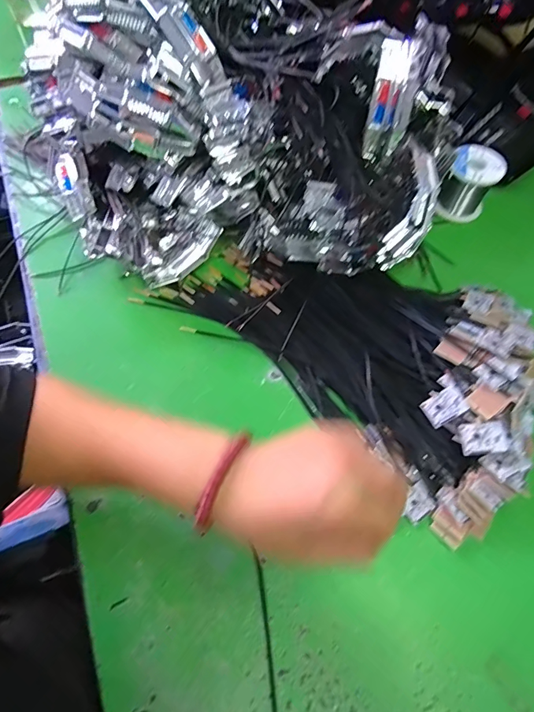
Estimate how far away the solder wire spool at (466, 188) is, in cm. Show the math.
Opposite edges: (486, 146), (454, 223)
True span ≈ 10.1 cm
Apparent span = √((486 − 454)² + (223 − 146)²) = 83 px
Focal length ≈ 410 px
Depth = focal length × true span ÷ apparent span = 410 × 10.1 ÷ 83 = 49.9 cm
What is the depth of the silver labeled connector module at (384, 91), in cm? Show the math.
Opposite edges: (396, 38), (371, 159)
True span ≈ 11.5 cm
Apparent span = √((396 − 371)² + (159 − 38)²) = 124 px
Depth = focal length × true span ÷ apparent span = 410 × 11.5 ÷ 124 = 38.0 cm
